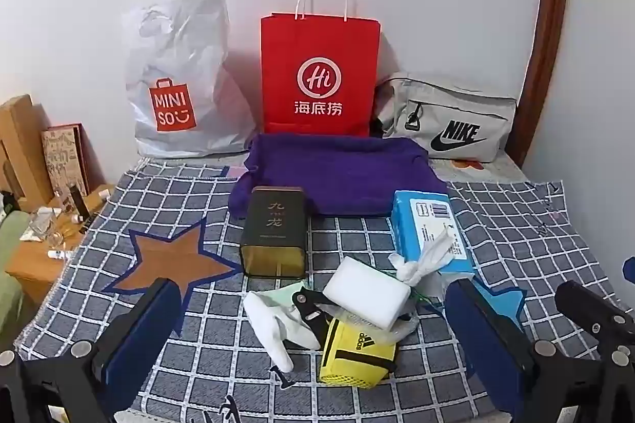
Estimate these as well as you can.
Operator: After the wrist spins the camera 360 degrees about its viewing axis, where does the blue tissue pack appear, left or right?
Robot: Right.
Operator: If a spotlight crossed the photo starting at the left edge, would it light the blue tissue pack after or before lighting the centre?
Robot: After.
